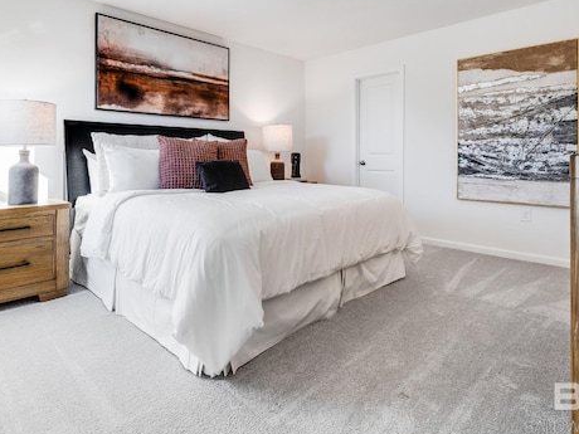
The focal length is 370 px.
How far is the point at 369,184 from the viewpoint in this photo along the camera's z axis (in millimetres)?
4933

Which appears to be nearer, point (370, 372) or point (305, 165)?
point (370, 372)

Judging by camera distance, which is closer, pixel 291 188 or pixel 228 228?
pixel 228 228

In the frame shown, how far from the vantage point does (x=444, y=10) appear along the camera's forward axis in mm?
3526

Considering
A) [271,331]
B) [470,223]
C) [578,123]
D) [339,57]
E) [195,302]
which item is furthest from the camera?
[339,57]

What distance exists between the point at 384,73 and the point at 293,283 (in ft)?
11.6

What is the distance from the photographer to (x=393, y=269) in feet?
9.78

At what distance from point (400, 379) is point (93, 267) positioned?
2.20 m

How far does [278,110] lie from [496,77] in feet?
8.44

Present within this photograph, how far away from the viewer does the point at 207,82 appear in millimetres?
4032

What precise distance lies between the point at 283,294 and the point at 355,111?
11.4ft

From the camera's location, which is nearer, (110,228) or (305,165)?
(110,228)

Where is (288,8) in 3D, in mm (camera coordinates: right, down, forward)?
(-8, -1980, 3396)

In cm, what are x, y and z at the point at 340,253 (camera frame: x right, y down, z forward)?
(31, 22, 232)

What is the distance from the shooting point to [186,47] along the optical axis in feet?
12.5

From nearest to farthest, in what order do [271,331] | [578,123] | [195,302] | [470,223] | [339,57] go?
[195,302] → [271,331] → [578,123] → [470,223] → [339,57]

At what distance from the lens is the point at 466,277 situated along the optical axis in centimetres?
317

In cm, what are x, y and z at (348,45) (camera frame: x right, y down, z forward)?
(74, -218, 461)

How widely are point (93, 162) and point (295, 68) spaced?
10.7 ft

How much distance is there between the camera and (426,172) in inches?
171

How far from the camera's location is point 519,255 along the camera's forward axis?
3.75 meters

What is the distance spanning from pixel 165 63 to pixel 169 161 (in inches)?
56.7

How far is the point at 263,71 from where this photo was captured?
473cm
